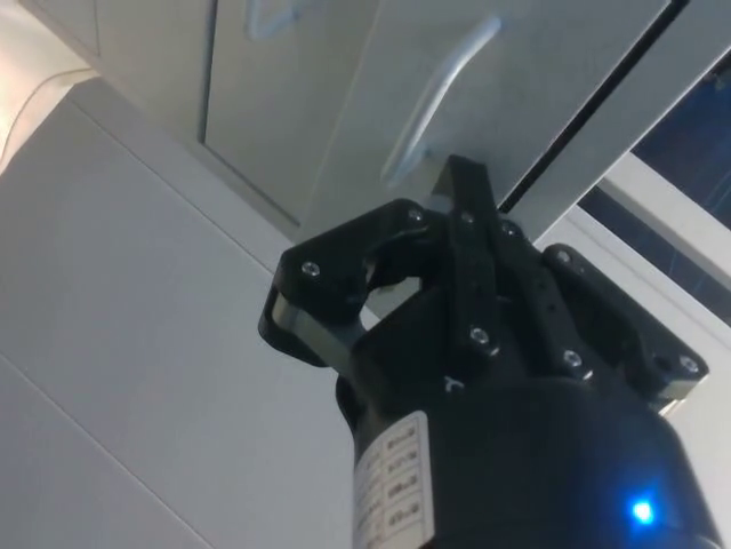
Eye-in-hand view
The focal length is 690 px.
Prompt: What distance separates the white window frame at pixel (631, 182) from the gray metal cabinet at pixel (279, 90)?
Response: Approx. 1626 millimetres

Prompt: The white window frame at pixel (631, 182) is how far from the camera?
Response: Approx. 1779 millimetres

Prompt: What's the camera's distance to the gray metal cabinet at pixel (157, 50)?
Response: Approx. 372 millimetres

